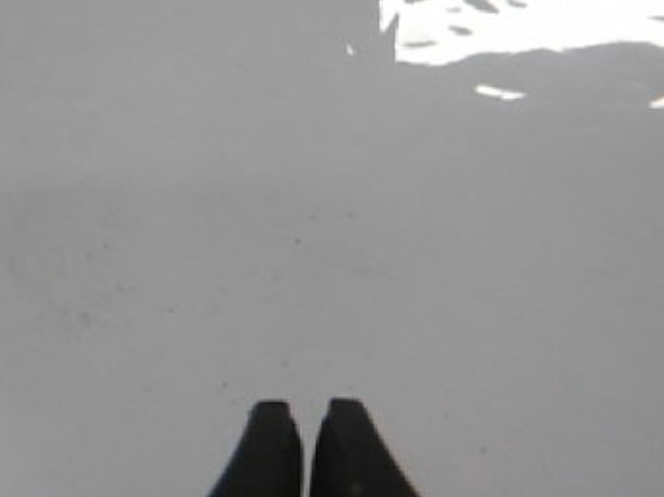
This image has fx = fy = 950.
Estimate the distance from the camera to the spot at (x=316, y=18). Answer in mm. Answer in a sentence. From where the picture was taken, the spot at (x=316, y=18) is about 170mm away.
Please tell me the depth of the spot at (x=312, y=184) as seen from the camera. Answer in mm. Answer in a sentence. The range from the camera to the spot at (x=312, y=184) is 164mm.
How far away does the spot at (x=95, y=316) sit from the point where this was shot, in mm? Answer in a sentence. Along the camera's viewing axis, the spot at (x=95, y=316) is 161mm out.
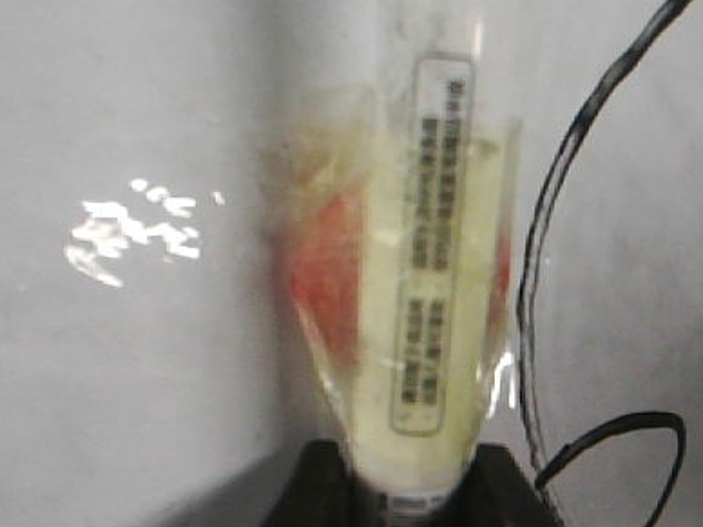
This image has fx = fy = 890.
Estimate the distance from the camera to the spot at (x=569, y=47). Answer in mm. Answer in a sentence. From where the picture was taken, the spot at (x=569, y=47) is about 134mm away.
Please tell me the depth of the spot at (x=658, y=212) as seen from the camera. Answer in mm. Answer in a sentence. The range from the camera to the spot at (x=658, y=212) is 150mm.
How far away does the spot at (x=138, y=310) sit from the point where this was shot, in mm? Answer in a sentence. Along the camera's viewing axis, the spot at (x=138, y=310) is 107mm out.
